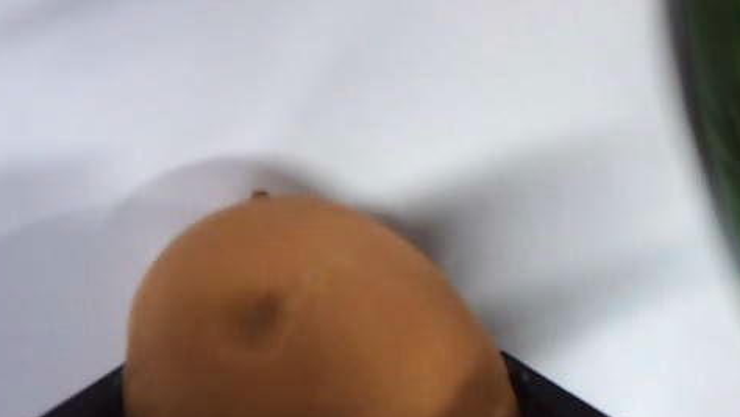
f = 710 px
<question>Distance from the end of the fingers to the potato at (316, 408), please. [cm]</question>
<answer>4.4</answer>
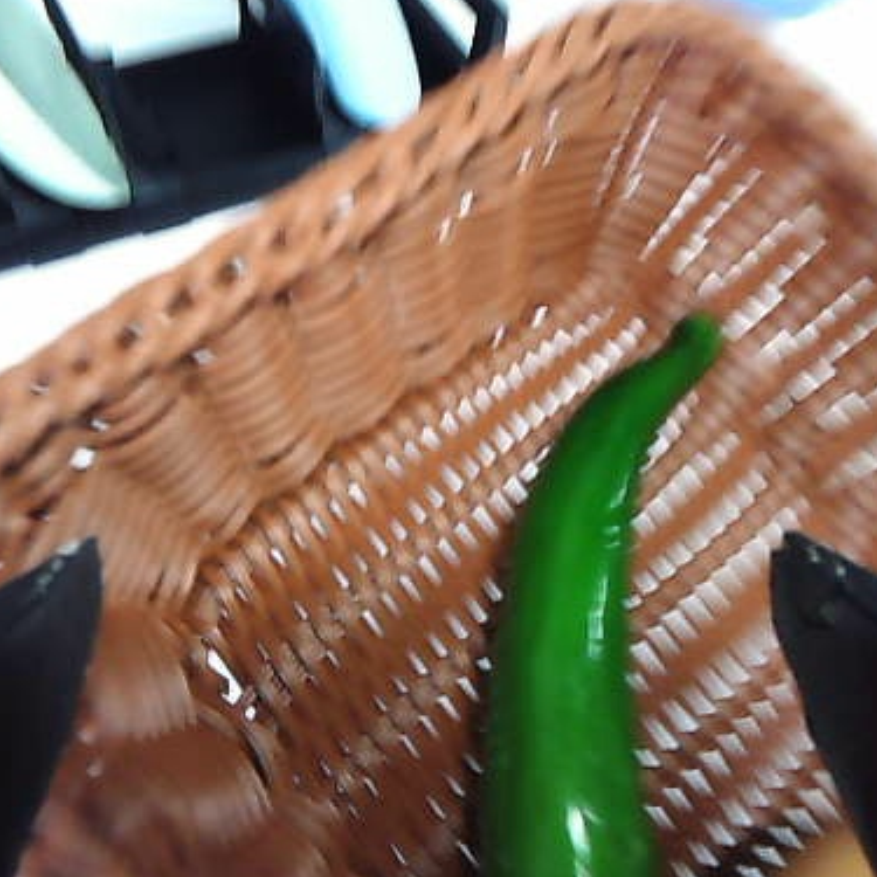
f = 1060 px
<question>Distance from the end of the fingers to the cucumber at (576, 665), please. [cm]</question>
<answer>13.0</answer>
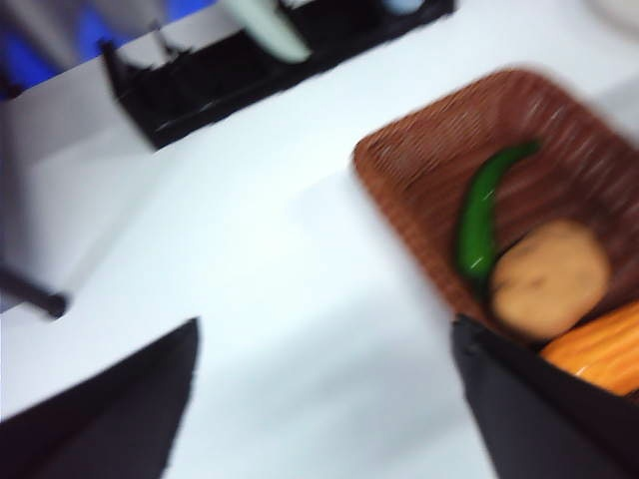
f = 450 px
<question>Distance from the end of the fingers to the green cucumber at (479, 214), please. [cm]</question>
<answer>27.3</answer>
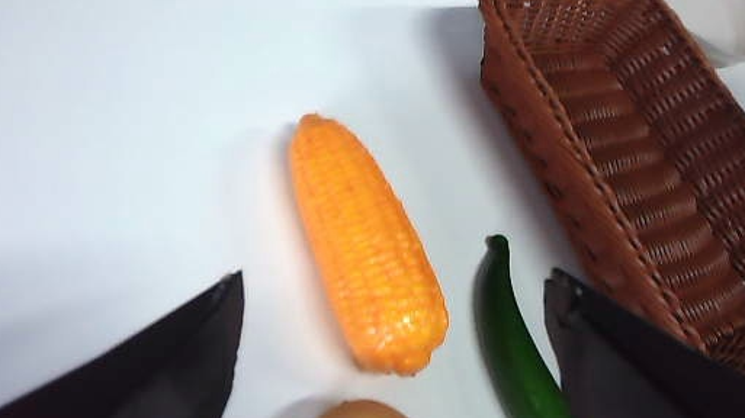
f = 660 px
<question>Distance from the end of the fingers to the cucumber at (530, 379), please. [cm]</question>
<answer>20.5</answer>
